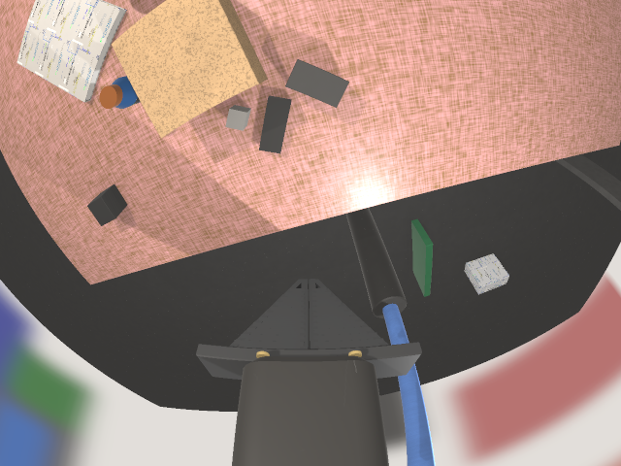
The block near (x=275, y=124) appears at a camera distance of 0.347 m.
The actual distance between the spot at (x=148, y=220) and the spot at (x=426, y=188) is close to 0.533 m.
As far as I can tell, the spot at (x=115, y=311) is 2.002 m from the camera.
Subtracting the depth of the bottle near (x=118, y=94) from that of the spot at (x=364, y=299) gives 1.725 m.
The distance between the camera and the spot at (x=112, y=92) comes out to 0.218 m.
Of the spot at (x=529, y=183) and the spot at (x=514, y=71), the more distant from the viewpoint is the spot at (x=529, y=183).
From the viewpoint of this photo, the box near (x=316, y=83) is 0.285 m away.
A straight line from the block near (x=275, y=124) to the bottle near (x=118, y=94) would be 0.219 m long.
